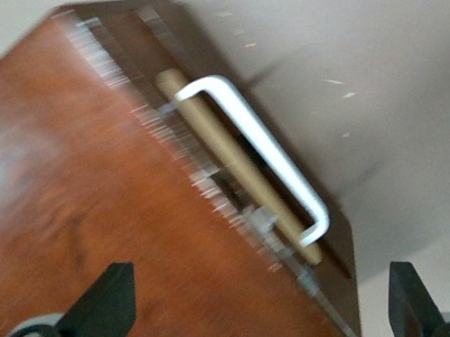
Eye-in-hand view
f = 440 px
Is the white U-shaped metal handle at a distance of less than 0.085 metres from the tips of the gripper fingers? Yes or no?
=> no
